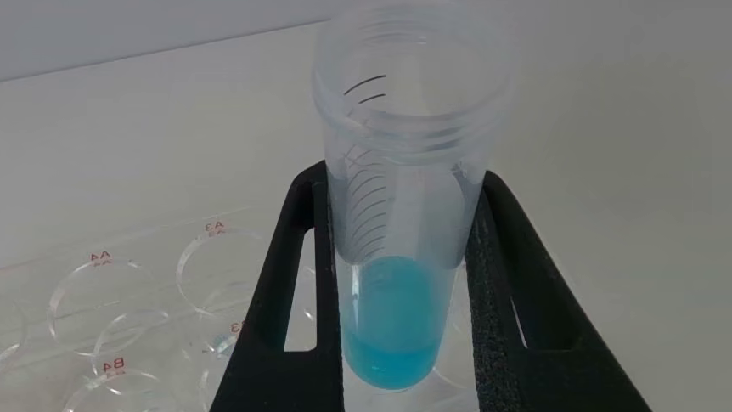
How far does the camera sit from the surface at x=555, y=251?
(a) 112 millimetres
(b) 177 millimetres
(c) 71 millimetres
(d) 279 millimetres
d

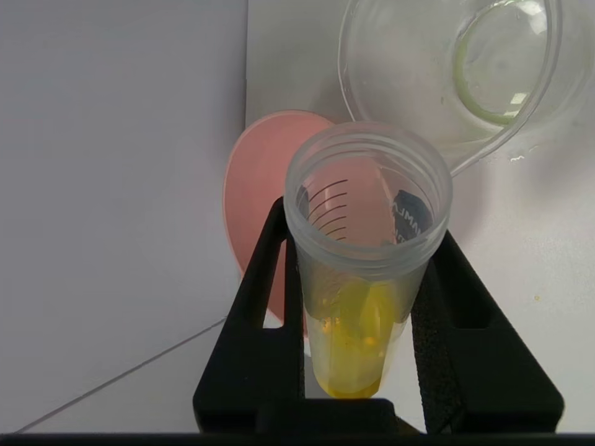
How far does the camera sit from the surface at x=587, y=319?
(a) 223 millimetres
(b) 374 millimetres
a

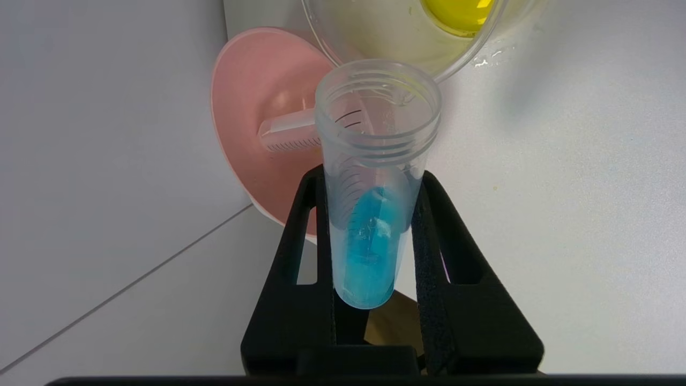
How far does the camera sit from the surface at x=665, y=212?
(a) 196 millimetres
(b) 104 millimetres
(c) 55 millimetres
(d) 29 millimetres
a

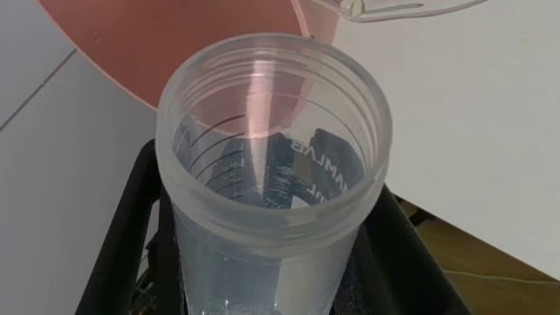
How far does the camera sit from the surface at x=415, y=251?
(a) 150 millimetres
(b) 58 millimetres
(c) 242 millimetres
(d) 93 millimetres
d

